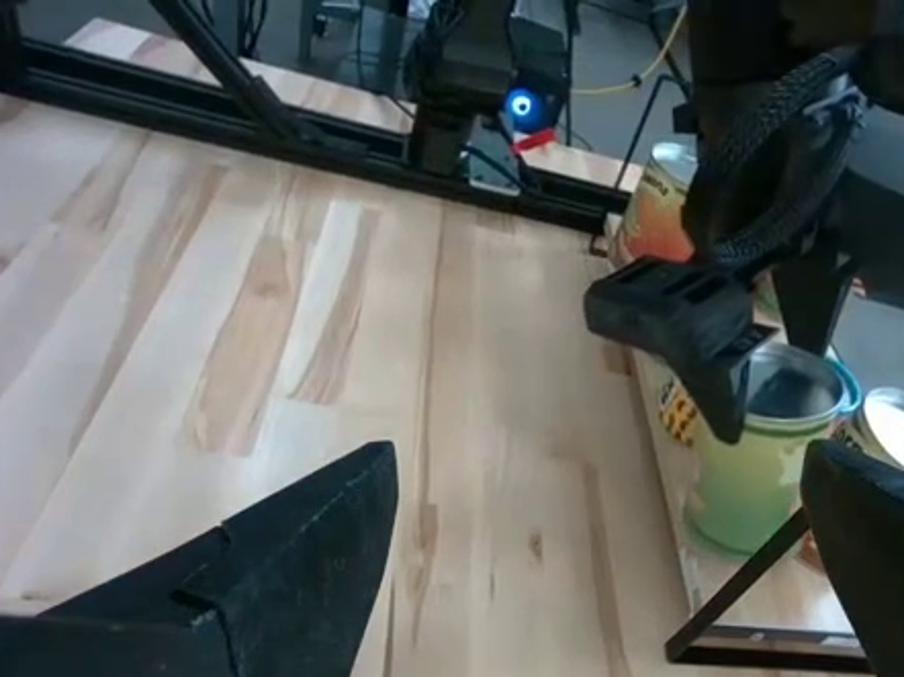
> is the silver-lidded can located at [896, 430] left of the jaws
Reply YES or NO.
NO
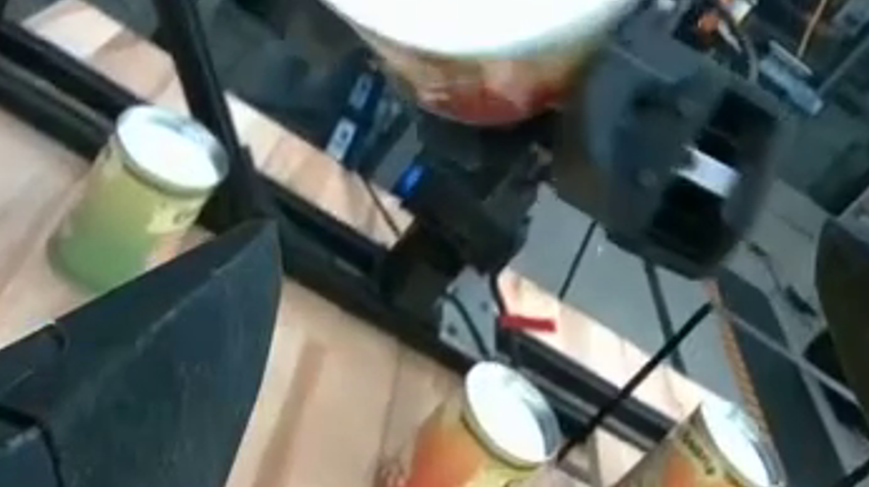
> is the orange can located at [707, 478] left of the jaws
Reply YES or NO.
NO
